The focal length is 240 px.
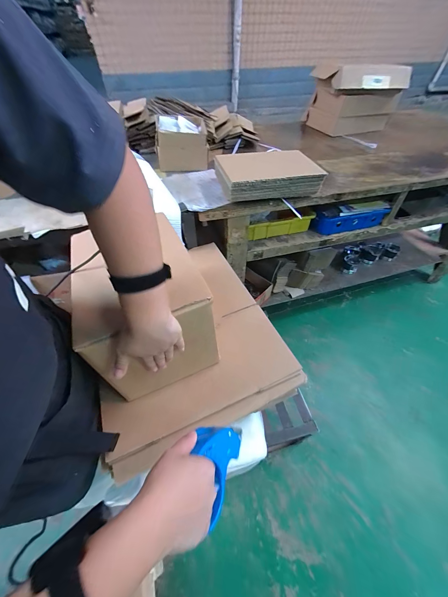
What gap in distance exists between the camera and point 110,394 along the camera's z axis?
0.523 metres

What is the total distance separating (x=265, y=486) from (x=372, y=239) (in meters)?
1.492

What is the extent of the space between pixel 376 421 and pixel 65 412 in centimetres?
122.6

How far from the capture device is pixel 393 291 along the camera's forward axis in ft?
5.118

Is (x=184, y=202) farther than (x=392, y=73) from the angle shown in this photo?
No

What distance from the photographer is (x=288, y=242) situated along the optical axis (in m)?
1.003

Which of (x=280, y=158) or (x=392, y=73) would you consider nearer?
(x=280, y=158)

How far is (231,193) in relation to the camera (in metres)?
0.735

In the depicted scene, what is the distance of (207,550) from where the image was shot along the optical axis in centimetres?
82.6

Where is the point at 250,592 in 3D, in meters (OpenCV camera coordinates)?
(0.086, 0.943, 0.760)

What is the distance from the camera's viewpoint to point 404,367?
4.004ft

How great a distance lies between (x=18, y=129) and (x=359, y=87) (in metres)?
1.475

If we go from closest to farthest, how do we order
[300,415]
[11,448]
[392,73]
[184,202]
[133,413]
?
1. [11,448]
2. [133,413]
3. [184,202]
4. [300,415]
5. [392,73]

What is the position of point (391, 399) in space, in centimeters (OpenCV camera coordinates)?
(78.8, 47.5, 111.4)

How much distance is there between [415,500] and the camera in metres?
0.870

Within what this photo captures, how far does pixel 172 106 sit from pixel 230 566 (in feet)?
5.754

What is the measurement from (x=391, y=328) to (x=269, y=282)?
81.2cm

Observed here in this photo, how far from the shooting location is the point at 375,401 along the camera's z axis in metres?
1.112

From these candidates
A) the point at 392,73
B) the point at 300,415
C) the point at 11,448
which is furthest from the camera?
the point at 392,73

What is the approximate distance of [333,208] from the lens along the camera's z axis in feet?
3.340

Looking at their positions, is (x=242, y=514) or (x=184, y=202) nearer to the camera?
(x=184, y=202)

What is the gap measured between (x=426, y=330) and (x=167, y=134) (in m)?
1.644

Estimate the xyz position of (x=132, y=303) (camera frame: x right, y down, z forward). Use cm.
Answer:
(-11.4, 0.7, 29.8)
